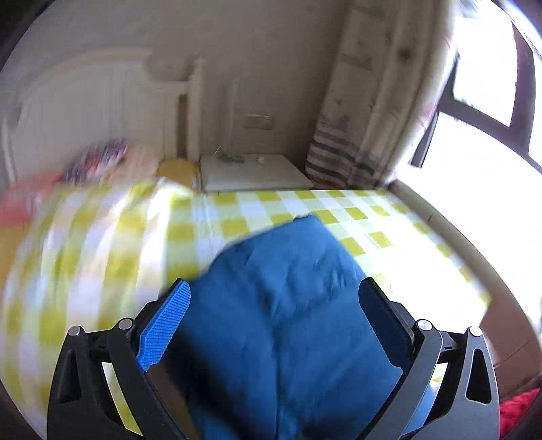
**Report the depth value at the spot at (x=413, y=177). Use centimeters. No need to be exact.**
77

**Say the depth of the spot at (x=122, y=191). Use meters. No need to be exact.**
0.36

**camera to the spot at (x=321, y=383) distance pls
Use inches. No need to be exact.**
7

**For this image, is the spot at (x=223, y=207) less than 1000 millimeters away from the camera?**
Yes.

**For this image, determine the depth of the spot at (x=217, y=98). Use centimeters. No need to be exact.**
93

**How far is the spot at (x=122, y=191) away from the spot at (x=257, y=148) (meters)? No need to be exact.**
0.94

